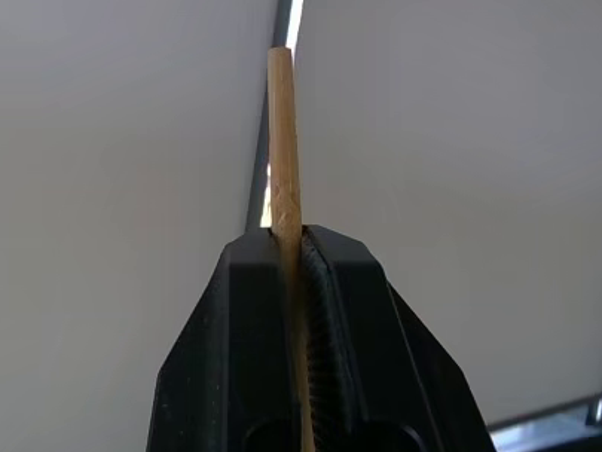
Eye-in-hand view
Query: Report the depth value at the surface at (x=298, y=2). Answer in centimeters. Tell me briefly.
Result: The distance from the camera to the surface at (x=298, y=2) is 64.2 cm.
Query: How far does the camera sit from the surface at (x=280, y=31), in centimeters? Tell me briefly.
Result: The depth of the surface at (x=280, y=31) is 63.5 cm.
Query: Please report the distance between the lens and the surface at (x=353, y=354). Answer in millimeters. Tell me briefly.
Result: The depth of the surface at (x=353, y=354) is 67 mm.
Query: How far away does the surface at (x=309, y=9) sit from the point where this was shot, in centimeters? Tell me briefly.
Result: In camera coordinates, the surface at (x=309, y=9) has a depth of 65.2 cm.
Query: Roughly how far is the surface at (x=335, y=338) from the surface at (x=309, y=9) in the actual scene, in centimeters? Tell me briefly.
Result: Straight-line distance, the surface at (x=335, y=338) to the surface at (x=309, y=9): 63.5 cm.
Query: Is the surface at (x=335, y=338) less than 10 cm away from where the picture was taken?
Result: Yes.
